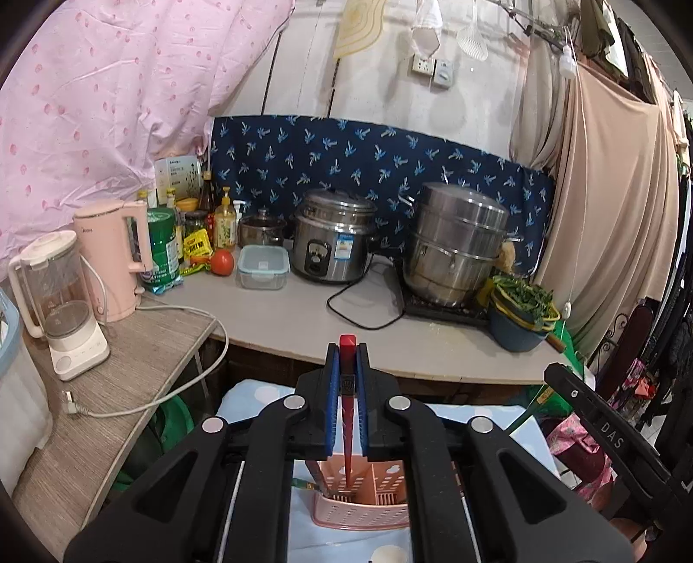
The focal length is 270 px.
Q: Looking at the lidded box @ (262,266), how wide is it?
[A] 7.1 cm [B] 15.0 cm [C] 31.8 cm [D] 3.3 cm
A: B
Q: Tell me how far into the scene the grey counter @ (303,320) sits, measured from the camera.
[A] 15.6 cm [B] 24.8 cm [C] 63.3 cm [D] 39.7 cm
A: C
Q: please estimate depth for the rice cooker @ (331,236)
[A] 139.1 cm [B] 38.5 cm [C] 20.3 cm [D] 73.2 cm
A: D
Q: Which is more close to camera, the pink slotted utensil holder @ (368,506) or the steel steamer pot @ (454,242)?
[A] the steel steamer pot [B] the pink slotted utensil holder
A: B
